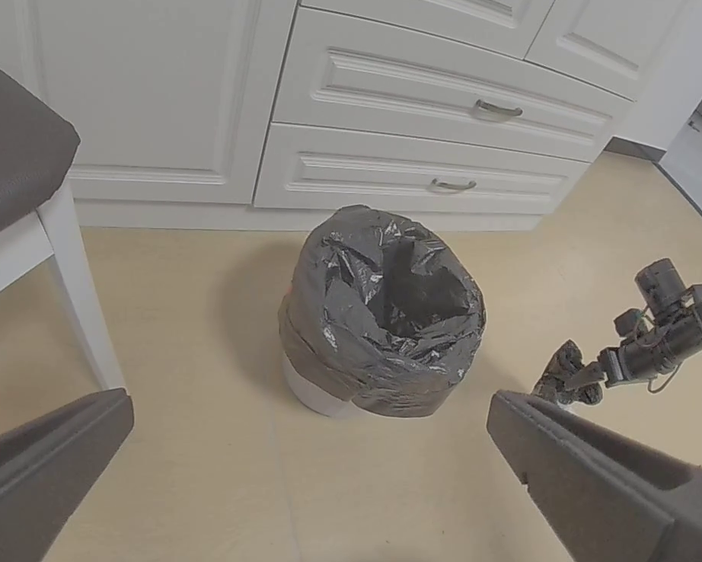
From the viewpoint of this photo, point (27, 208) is 16.8 centimetres away.
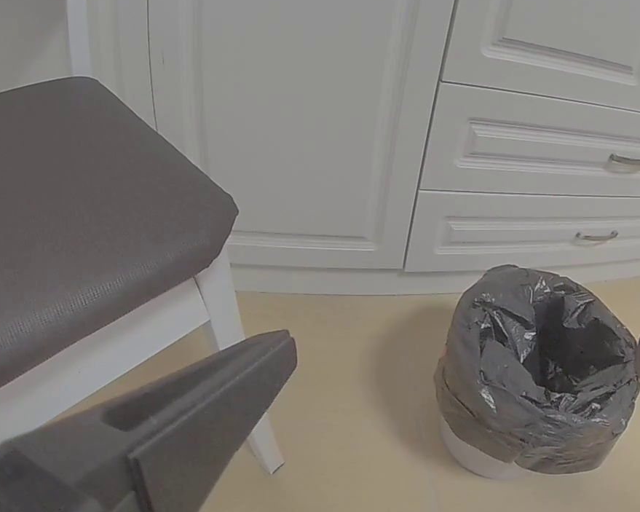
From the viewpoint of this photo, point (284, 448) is 56.3 centimetres away.
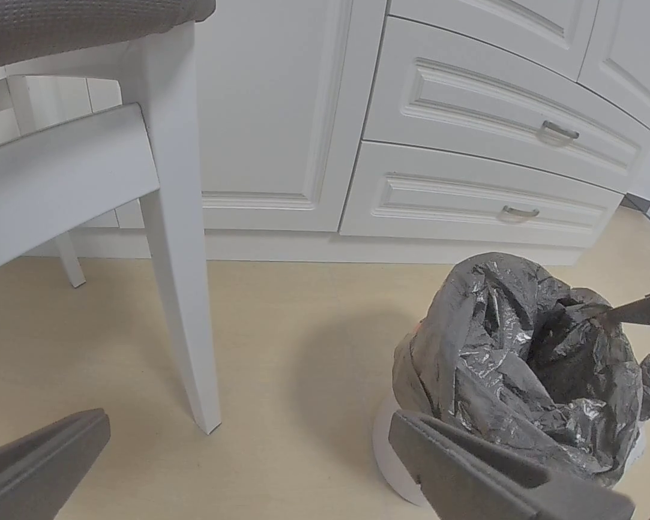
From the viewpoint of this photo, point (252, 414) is 38.2 centimetres away.
